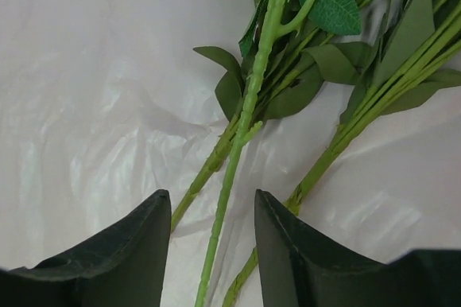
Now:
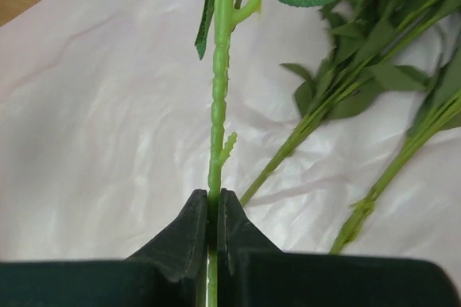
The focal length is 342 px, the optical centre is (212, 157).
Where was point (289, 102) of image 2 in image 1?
[211, 98]
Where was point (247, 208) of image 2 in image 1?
[173, 240]
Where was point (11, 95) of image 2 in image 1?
out of view
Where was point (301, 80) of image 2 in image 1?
[223, 70]
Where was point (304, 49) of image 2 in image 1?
[222, 26]
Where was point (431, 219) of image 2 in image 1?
[395, 236]
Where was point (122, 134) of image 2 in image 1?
out of view
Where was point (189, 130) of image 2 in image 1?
[85, 143]
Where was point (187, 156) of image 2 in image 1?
[87, 178]
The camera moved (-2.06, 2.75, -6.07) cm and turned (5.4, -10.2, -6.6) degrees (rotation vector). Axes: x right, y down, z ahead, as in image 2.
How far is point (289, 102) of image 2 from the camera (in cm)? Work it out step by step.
Match in image 1: (211, 98)
Lens distortion: small
Without the rotation = (211, 98) rotated by (-5.4, 10.2, 6.6) degrees = (277, 134)
Disparity in y = 134 − 102 = 32 px
Pixels from centre = 134 − 157 = -23 px
Depth = (focal length × move down − pixels from centre × move ahead) ÷ disparity = (342 × 2.75 − (-23) × (-6.07)) ÷ 32 = (940.5 − 139.61) ÷ 32 = 800.89 ÷ 32 = 25.0 cm
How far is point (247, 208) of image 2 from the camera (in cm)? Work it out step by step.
Match in image 1: (173, 240)
Lens distortion: small
Without the rotation = (173, 240) rotated by (-5.4, 10.2, 6.6) degrees = (222, 273)
Disparity in y = 273 − 208 = 65 px
Pixels from centre = 273 − 157 = 116 px
Depth = (focal length × move down − pixels from centre × move ahead) ÷ disparity = (342 × 2.75 − 116 × (-6.07)) ÷ 65 = (940.5 − (-704.12)) ÷ 65 = 1644.62 ÷ 65 = 25.3 cm
